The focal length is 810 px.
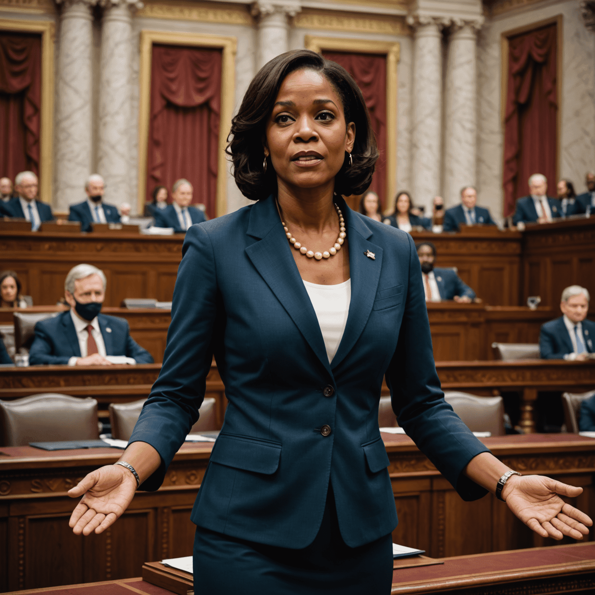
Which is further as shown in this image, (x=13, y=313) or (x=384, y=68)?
(x=384, y=68)

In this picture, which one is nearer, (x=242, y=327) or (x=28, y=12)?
(x=242, y=327)

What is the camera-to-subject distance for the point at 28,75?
40.1 ft

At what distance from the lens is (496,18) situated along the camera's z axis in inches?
537

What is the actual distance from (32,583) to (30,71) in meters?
10.8

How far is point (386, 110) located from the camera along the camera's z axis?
13.6 meters

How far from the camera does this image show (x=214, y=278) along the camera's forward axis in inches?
52.1

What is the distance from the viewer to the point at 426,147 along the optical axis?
1316cm

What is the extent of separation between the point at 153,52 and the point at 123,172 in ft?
6.87

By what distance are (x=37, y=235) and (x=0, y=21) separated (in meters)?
5.35

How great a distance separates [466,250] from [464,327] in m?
2.39

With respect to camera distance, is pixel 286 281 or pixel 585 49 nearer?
pixel 286 281

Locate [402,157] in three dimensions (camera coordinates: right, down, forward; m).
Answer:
(1.74, -2.32, 13.48)

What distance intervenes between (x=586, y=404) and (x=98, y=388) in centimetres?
292

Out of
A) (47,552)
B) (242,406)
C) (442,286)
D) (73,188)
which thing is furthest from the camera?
(73,188)

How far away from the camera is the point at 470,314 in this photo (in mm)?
7684

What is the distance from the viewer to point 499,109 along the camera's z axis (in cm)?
1363

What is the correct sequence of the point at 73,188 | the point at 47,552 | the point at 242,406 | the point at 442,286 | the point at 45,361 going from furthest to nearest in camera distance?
the point at 73,188 > the point at 442,286 > the point at 45,361 > the point at 47,552 > the point at 242,406

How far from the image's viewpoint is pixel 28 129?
12.2 meters

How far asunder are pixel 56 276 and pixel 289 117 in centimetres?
752

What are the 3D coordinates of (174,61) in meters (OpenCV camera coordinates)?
(-1.95, -3.74, 12.87)

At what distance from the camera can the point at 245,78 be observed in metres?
13.1

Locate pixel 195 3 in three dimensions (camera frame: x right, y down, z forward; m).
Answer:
(-1.62, -4.65, 12.86)
